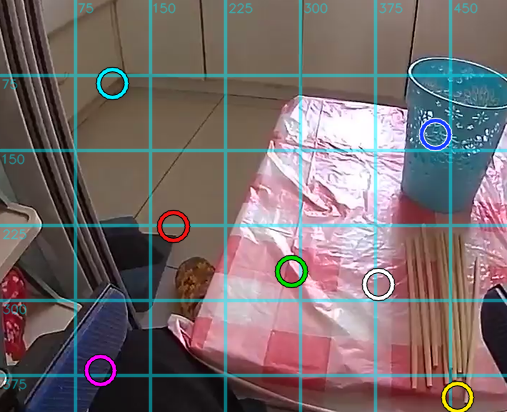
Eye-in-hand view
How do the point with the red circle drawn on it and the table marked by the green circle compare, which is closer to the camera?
The table marked by the green circle
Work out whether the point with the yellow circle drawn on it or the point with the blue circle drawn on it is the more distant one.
The point with the blue circle drawn on it
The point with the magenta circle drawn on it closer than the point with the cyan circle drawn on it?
Yes
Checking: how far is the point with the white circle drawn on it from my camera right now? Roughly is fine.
0.44 m
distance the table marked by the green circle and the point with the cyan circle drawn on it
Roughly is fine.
1.47 m
